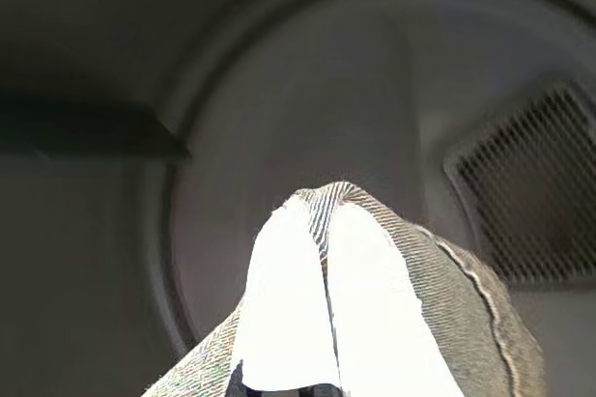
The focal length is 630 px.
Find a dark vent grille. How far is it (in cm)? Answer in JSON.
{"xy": [541, 184], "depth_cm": 68.5}
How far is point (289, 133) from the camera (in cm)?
77.8
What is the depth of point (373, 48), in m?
0.718
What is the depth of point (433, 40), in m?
0.695
